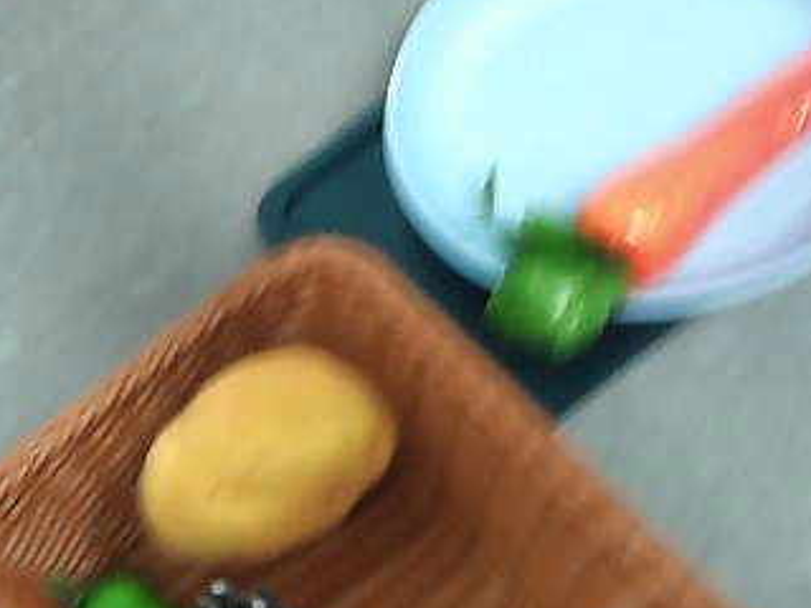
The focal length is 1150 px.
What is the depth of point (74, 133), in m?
0.574
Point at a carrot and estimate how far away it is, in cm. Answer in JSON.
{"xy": [652, 211], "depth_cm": 41.9}
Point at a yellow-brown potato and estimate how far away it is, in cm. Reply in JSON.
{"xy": [280, 444], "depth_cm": 38.7}
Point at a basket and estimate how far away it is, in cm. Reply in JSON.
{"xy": [492, 591], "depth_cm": 40.7}
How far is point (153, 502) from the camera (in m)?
0.405
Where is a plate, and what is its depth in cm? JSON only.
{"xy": [601, 26], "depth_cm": 50.8}
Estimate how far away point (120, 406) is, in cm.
42.5
